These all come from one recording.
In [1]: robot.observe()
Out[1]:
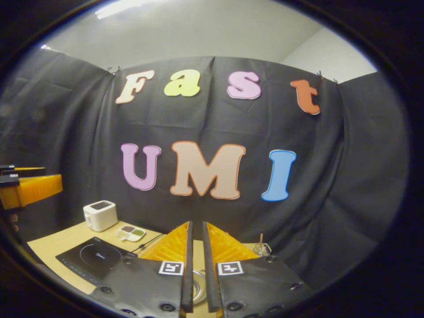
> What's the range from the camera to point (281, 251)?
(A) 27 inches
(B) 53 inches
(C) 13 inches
A
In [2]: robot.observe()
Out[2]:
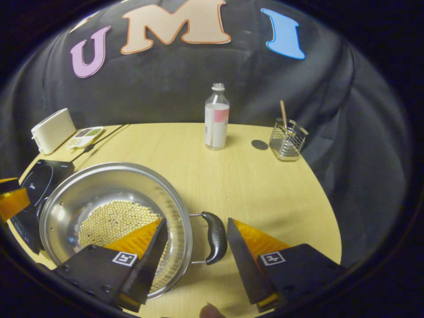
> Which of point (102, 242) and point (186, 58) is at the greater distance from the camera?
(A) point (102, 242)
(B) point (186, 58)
B
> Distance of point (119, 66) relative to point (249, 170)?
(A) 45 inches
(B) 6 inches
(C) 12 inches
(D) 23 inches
D
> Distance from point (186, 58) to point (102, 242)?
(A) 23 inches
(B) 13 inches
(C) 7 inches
A
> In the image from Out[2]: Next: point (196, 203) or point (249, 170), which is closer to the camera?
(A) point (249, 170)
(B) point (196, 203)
B
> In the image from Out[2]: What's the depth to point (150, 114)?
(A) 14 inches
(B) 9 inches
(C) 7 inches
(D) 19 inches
D
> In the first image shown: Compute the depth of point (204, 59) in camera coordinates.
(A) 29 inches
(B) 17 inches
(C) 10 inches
A
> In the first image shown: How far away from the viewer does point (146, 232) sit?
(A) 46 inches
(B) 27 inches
B
